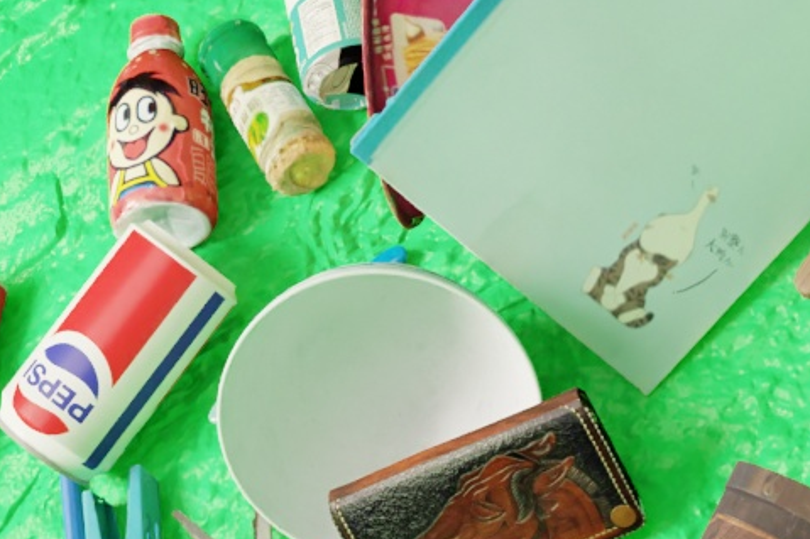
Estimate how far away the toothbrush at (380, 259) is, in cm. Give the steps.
Edge pixels: (212, 407), (404, 248)
True size across the view ≈ 12.8 cm
Size in pixels = √((404 - 212)² + (407 - 248)²) = 249 px
Focal length ≈ 1550 px
Depth = focal length · true size / size in pixels = 1550 · 12.8 / 249 = 79.7 cm
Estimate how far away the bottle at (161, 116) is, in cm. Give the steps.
Edge pixels: (165, 16), (176, 242)
True size across the view ≈ 12.8 cm
Size in pixels = √((176 - 165)² + (242 - 16)²) = 226 px
Depth = focal length · true size / size in pixels = 1550 · 12.8 / 226 = 87.8 cm
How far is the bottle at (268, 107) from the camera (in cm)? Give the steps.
Edge pixels: (218, 27), (316, 190)
True size across the view ≈ 10.4 cm
Size in pixels = √((316 - 218)² + (190 - 27)²) = 190 px
Depth = focal length · true size / size in pixels = 1550 · 10.4 / 190 = 84.8 cm
